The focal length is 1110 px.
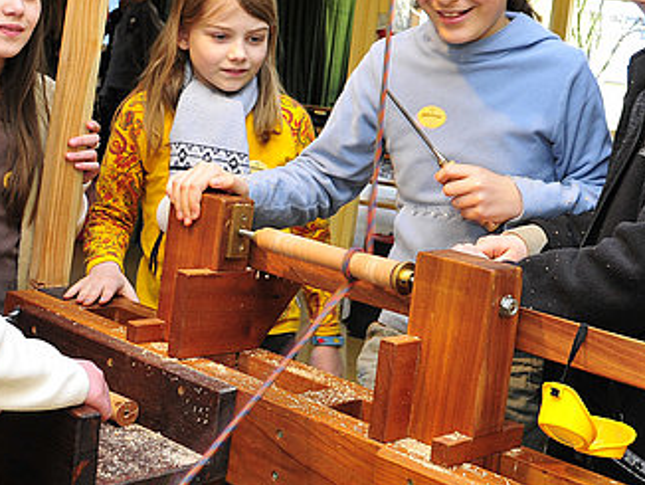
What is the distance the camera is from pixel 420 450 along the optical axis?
1.05m

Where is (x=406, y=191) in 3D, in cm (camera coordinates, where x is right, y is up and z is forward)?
(12, 7, 154)

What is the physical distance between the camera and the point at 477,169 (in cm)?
130

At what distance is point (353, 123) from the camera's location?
162 cm

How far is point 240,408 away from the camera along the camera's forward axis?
1.19 metres

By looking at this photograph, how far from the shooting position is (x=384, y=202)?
5.22m

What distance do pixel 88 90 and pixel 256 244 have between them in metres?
0.36

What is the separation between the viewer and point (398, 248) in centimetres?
156

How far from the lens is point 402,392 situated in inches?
42.0

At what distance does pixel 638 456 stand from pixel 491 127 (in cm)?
49

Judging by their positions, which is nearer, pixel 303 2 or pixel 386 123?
pixel 386 123

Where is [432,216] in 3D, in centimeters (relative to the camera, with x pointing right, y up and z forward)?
(15, 3, 151)

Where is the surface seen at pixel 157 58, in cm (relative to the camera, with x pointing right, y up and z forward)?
(-30, 34, 204)

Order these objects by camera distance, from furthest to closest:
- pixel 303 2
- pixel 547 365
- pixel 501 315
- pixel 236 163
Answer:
pixel 303 2, pixel 236 163, pixel 547 365, pixel 501 315

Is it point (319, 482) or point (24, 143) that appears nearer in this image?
point (319, 482)

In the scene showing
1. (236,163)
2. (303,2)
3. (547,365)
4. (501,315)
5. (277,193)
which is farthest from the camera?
(303,2)

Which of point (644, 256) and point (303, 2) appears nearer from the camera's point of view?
point (644, 256)

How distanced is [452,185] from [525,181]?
145 millimetres

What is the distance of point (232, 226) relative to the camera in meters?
1.33

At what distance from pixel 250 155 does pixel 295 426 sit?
3.06 ft

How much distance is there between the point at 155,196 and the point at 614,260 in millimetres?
1093

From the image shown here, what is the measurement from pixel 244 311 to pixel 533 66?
0.52 m

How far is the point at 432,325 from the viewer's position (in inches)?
41.8
